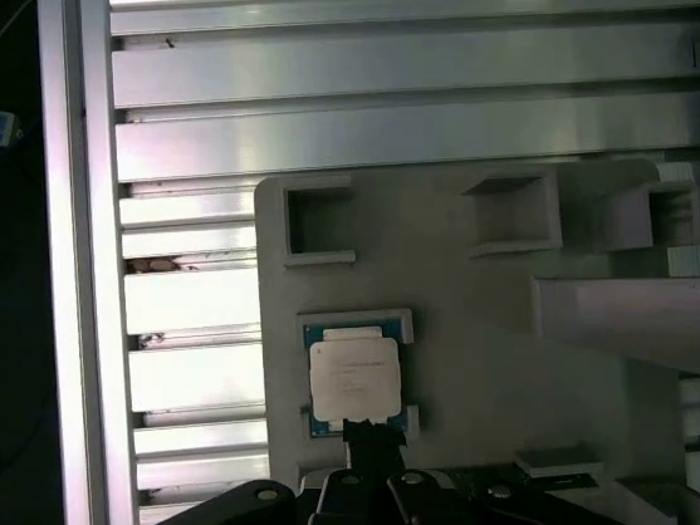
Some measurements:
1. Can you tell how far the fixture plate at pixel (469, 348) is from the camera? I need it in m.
Looks like 0.258 metres.
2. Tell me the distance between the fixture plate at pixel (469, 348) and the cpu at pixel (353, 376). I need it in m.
They're about 0.063 metres apart.
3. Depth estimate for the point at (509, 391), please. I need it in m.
Around 0.259 metres.
